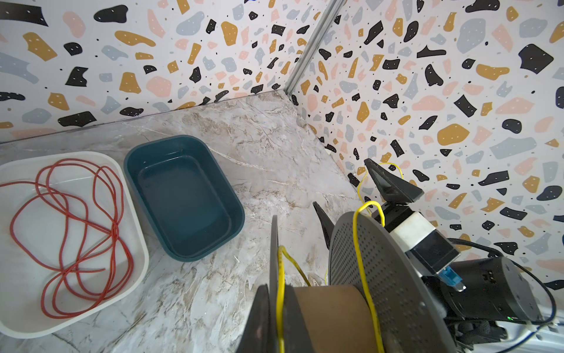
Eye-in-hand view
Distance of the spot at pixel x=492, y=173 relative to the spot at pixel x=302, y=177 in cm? 50.8 cm
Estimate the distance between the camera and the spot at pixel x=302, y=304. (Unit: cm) 13.2 cm
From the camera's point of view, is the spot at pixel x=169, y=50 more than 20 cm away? yep
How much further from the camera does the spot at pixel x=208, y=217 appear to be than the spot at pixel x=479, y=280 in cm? 24.3 cm
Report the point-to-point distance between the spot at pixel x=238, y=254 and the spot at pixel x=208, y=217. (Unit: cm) 10.5 cm
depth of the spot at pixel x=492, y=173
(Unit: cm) 53.1 cm
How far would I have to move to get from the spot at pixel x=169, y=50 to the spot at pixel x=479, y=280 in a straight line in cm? 61.5 cm
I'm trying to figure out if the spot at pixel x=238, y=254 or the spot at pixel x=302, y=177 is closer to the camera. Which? the spot at pixel x=238, y=254
